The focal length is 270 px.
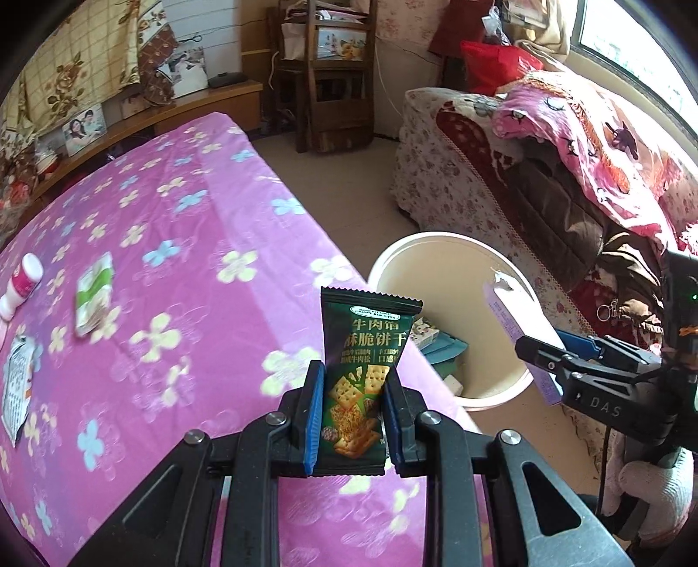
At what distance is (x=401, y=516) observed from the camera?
0.120 metres

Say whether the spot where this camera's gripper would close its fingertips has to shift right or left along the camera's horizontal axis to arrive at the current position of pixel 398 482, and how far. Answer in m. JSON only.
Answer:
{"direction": "right", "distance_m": 0.031}

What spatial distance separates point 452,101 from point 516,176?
26.9 cm

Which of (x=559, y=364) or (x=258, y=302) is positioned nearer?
(x=559, y=364)

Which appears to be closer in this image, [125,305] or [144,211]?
[125,305]

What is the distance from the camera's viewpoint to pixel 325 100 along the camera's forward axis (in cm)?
109.5

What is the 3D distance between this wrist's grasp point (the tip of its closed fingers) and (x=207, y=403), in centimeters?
10.1

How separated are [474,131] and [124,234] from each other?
27.75 inches

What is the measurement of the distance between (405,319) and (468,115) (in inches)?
25.20

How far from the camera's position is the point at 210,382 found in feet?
0.524

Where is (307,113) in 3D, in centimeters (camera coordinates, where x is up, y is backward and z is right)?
(87.9, -103.5, -19.2)

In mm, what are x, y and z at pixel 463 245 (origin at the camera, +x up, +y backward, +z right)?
(85, -389, 180)

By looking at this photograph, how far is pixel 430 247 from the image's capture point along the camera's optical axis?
0.391m

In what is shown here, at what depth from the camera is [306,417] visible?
0.076 meters

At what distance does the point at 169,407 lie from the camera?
5.69 inches

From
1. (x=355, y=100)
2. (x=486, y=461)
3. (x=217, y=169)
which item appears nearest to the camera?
(x=486, y=461)

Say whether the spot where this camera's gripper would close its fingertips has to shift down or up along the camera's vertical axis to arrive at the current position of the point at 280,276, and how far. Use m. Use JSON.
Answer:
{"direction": "up", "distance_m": 0.053}

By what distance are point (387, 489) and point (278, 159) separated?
1386 millimetres

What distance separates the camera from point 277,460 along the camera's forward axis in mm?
62

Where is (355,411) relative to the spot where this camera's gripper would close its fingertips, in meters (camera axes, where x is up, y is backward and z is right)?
(-0.009, 0.032, 0.003)

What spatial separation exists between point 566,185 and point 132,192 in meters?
0.797

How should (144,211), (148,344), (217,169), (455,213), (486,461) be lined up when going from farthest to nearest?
(455,213) > (217,169) > (144,211) > (148,344) > (486,461)

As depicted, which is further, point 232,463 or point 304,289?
point 304,289

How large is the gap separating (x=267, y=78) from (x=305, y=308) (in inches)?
63.60

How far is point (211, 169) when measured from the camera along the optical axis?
318 mm

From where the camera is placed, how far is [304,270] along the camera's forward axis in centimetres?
22.1

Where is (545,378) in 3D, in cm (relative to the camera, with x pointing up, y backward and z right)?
(-5.7, -15.0, 14.3)
